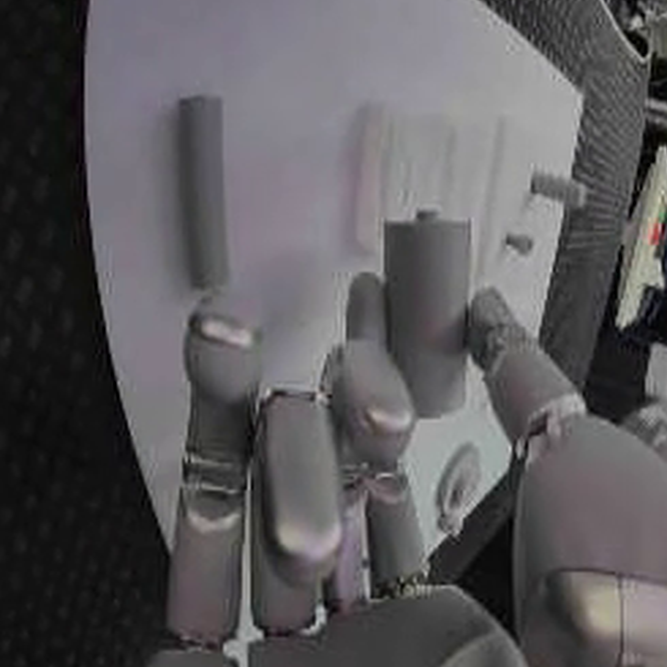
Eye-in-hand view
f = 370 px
(1) how far apart the surface at column 159, row 518 and the surface at column 407, row 161
Give it in centimeters.
Solution: Best guess: 18.2cm.
(2) What's the range from the camera to the surface at column 126, row 472? Give it in centimeters.
Solution: I'd estimate 14.0cm.
(3) How much distance separates the camera from the surface at column 469, row 175? Give it in centimeters.
Solution: About 21.0cm.
(4) Now find how far the surface at column 126, row 472 is from the surface at column 469, row 175. Give it in centimeters.
Solution: roughly 22.2cm
(5) How far into the scene is the surface at column 159, row 518, counting from the camera? Give it in centimeters.
Solution: Approximately 15.3cm.
